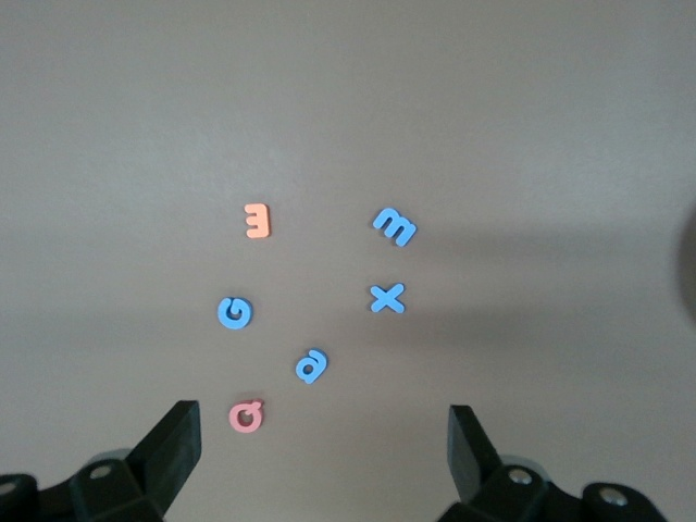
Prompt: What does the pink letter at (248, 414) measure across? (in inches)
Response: Around 1.4 inches

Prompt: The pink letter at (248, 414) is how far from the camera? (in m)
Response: Around 0.432 meters

